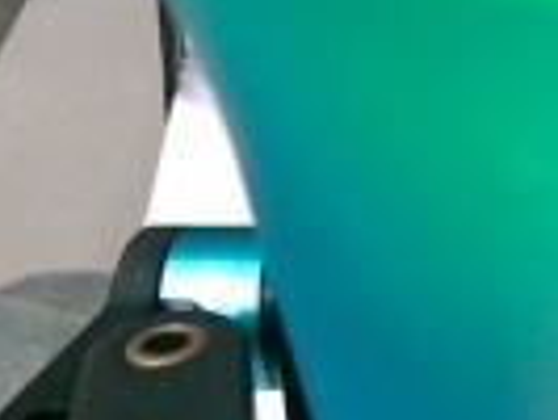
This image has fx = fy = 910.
Q1. quick check: the spot at (220, 207) or the spot at (127, 65) closer to cam?
a: the spot at (127, 65)
b: the spot at (220, 207)
A1. b

Q2. What's the camera depth reading for the spot at (69, 262)?
a: 4.0 feet
b: 10.5 feet
c: 6.5 feet
A2. a

Q3. how far the spot at (69, 262) from the spot at (220, 207)
a: 5.4 feet
b: 3.1 feet
A3. b

Q4. Less than 1.8 feet between the lens and the spot at (48, 266)?
a: Yes
b: No
A4. b

Q5. Please identify which of the spot at (320, 283) and the spot at (132, 170) is nearest the camera.
a: the spot at (132, 170)
b: the spot at (320, 283)
A5. b

Q6. For the log: distance between the spot at (127, 65) and the spot at (48, 266)?
a: 1.2 feet
b: 0.7 feet
A6. a

Q7. Is the spot at (119, 174) nearer than 3 feet to the camera or not?
a: Yes
b: No
A7. b

